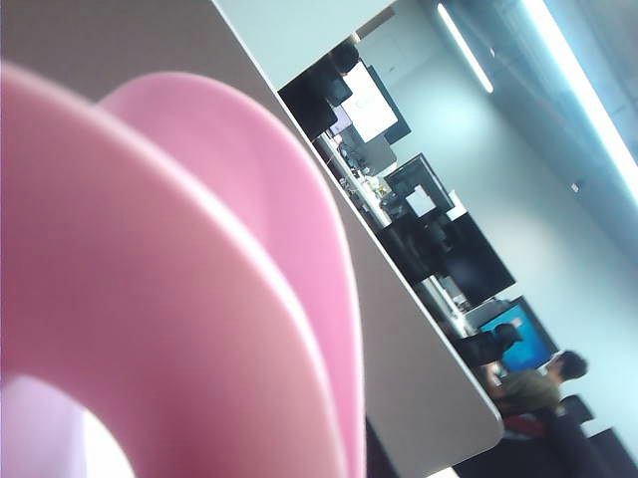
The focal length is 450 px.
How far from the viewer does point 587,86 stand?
3524mm

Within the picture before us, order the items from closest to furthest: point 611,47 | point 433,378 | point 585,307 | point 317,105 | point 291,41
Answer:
point 433,378, point 291,41, point 317,105, point 611,47, point 585,307

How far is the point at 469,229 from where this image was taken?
10.327 ft

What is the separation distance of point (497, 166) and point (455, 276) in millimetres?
1718

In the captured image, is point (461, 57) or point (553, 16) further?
point (461, 57)

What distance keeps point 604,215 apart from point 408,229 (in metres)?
2.183

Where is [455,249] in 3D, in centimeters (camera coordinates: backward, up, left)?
(-318.5, -8.4, -91.5)

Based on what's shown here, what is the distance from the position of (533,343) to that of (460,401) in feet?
11.658

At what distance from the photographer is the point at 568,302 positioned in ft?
13.333

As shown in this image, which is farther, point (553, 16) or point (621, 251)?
point (621, 251)

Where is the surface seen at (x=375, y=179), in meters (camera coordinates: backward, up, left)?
(-3.608, 0.462, -0.403)

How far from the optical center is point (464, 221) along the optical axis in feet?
10.353

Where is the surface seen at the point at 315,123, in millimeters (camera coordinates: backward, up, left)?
(-2764, 694, 56)

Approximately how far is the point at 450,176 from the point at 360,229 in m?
4.139

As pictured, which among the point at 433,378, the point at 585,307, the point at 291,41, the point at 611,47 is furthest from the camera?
the point at 585,307

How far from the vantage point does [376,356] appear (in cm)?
60.4

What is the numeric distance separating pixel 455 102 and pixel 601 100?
1.359 meters

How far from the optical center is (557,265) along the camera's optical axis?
4.153 meters

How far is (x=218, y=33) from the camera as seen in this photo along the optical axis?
0.514m

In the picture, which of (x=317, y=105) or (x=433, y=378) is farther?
(x=317, y=105)

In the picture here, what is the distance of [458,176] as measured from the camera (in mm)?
4460

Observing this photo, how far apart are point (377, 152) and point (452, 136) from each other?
1295mm

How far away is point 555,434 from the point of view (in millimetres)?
2103
